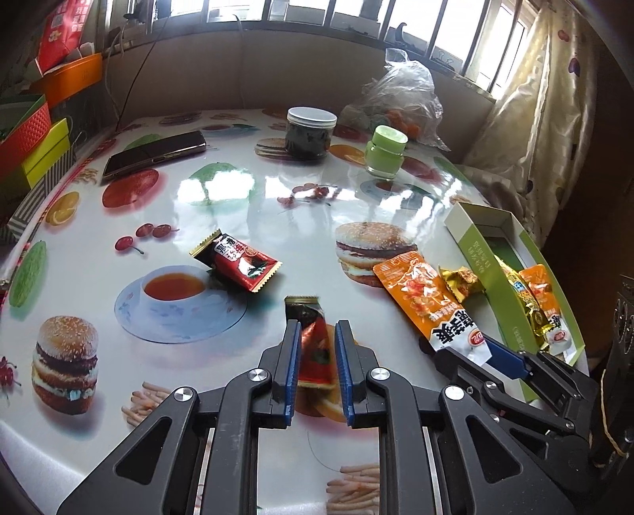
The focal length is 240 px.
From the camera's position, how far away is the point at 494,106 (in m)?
0.496

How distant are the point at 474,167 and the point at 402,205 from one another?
1.719ft

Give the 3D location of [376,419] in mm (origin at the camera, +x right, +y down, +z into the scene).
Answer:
(19, 49, 65)

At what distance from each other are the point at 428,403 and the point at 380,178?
311 millimetres

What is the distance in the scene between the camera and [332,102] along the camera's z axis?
485mm

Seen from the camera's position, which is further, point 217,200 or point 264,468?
point 217,200

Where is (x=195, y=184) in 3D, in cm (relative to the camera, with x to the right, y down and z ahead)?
(-13.5, -9.3, 24.2)

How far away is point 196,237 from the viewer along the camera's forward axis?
198 mm

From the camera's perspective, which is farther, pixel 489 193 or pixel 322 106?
pixel 489 193

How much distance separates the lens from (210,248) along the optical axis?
171 millimetres

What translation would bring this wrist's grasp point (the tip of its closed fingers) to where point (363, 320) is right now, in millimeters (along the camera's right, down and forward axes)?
(37, 6, 47)

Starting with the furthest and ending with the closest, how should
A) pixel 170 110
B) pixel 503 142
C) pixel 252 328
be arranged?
pixel 503 142, pixel 170 110, pixel 252 328

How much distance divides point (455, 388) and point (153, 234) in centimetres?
24.5

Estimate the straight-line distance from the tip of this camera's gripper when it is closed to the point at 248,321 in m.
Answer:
0.055

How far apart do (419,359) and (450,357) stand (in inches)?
1.38

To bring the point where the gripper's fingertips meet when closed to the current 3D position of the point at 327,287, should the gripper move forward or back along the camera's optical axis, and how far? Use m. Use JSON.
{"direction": "forward", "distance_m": 0.060}

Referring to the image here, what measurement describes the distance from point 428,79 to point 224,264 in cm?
49.1

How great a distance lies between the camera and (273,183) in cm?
26.4

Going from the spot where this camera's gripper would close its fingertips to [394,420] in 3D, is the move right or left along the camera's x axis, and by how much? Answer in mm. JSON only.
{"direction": "right", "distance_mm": 23}

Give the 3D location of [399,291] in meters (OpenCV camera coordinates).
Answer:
(0.068, 0.020, 0.188)

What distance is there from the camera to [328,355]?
13.9 cm

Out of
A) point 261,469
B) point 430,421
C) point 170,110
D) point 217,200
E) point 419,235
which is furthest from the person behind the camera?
point 170,110

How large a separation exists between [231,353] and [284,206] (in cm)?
15.4

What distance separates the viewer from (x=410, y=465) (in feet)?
0.133

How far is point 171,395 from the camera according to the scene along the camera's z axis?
0.063m

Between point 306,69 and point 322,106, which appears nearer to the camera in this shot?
point 306,69

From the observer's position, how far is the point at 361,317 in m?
0.179
